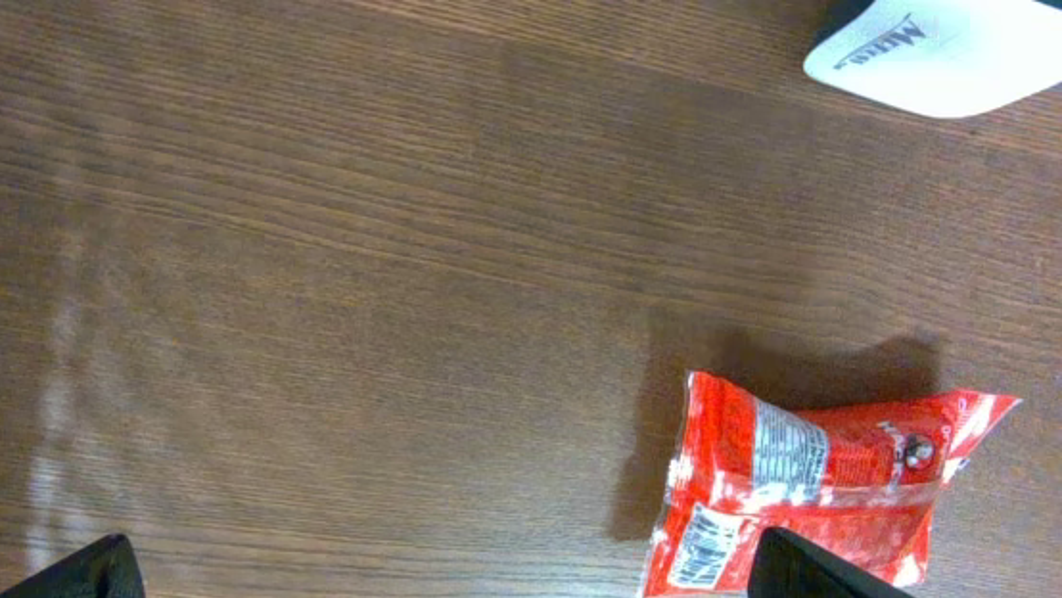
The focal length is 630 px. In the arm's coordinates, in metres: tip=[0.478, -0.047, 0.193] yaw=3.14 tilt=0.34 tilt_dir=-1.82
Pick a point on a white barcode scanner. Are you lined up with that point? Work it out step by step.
White barcode scanner: at (944, 58)
Where the gripper would land: (413, 364)
Error right in the picture ≈ 0.212 m
Error up in the picture ≈ 0.131 m
Picture right, in the arm's axes = (cos(yaw), sin(yaw)) = (cos(3.14), sin(3.14)) = (-1.000, 0.002)
Picture up, in the arm's axes = (-sin(yaw), cos(yaw)) = (-0.002, -1.000)
Move = error right * picture right + error up * picture up = 0.212 * (-1.000, 0.002) + 0.131 * (-0.002, -1.000) = (-0.212, -0.131) m
Target = tip + move = (0.478, -0.047) + (-0.212, -0.131) = (0.266, -0.178) m
Length of the move = sqrt((-0.212)^2 + (-0.131)^2) = 0.249 m
Lined up (within 0.02 m)? 0.249 >= 0.02, so no
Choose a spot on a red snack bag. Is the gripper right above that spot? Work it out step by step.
Red snack bag: at (838, 472)
Where the gripper would land: (413, 364)
Error right in the picture ≈ 0.192 m
Error up in the picture ≈ -0.045 m
Picture right, in the arm's axes = (cos(yaw), sin(yaw)) = (cos(3.14), sin(3.14)) = (-1.000, 0.002)
Picture up, in the arm's axes = (-sin(yaw), cos(yaw)) = (-0.002, -1.000)
Move = error right * picture right + error up * picture up = 0.192 * (-1.000, 0.002) + (-0.045) * (-0.002, -1.000) = (-0.192, 0.045) m
Target = tip + move = (0.478, -0.047) + (-0.192, 0.045) = (0.286, -0.002) m
Length of the move = sqrt((-0.192)^2 + 0.045^2) = 0.197 m
Lined up (within 0.02 m)? 0.197 >= 0.02, so no
